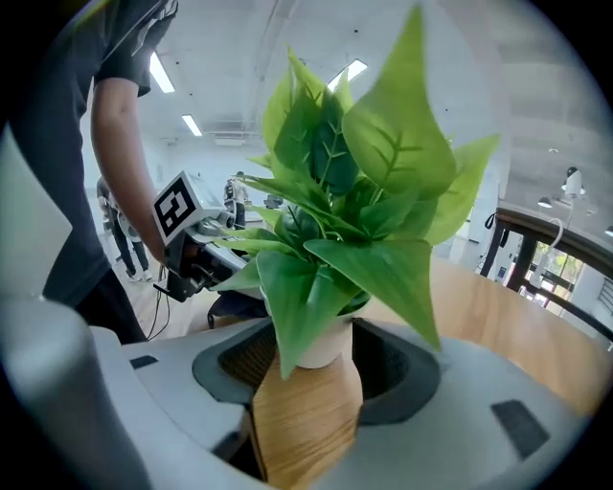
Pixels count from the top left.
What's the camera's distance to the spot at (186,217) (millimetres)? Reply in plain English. The spot at (186,217) lies at roughly 150 mm from the camera.
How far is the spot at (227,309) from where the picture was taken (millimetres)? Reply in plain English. Relative to the camera, the spot at (227,309) sits at a depth of 175 mm.
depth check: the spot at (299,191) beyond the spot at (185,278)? No.
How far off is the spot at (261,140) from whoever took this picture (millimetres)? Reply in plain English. Measured from the camera, the spot at (261,140) is 3751 mm away.
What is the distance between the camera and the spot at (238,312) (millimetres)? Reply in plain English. In this image, the depth of the spot at (238,312) is roughly 178 mm.
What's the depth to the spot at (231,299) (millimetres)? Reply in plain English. Relative to the camera, the spot at (231,299) sits at a depth of 184 mm.
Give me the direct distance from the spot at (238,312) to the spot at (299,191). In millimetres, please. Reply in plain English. The direct distance between the spot at (238,312) and the spot at (299,191) works out to 174 mm.
